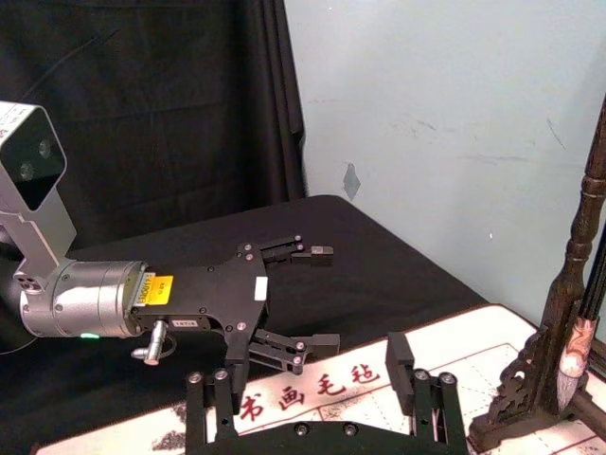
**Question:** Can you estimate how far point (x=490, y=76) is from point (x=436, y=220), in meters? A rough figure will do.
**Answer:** 0.20 m.

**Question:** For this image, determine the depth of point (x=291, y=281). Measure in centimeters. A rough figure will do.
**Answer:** 52 cm.

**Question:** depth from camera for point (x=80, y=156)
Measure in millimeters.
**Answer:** 741 mm.

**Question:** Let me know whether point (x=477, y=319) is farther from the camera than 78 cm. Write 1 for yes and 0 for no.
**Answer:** 0

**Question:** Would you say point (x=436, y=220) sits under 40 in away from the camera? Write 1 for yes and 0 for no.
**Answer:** 1

